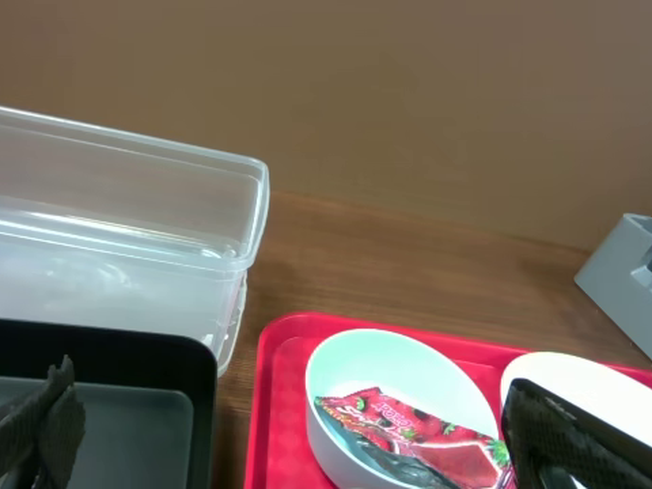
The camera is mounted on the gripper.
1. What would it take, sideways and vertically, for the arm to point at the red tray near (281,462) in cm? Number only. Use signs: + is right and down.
(-0.6, +16.4)
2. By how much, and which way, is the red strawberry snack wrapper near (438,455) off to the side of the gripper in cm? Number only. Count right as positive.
+8.2
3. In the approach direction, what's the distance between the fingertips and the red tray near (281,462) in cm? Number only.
11.2
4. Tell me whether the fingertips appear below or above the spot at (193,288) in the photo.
below
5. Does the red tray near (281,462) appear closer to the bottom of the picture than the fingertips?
yes
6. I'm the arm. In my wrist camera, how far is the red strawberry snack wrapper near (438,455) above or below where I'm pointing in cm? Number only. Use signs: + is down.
+14.0
